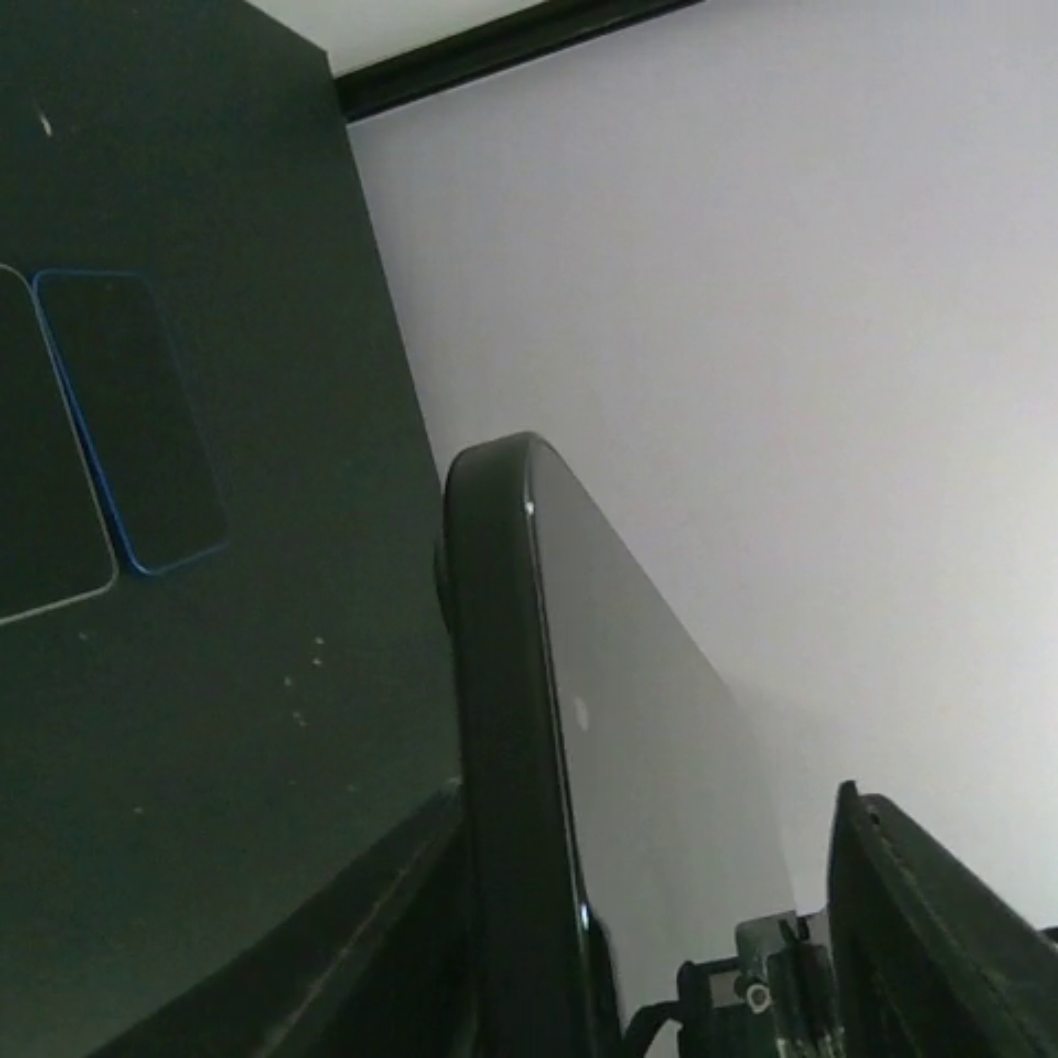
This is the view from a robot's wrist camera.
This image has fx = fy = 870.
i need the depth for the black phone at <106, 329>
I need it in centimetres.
about 42.2 centimetres

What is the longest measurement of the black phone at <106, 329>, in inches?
about 5.9 inches

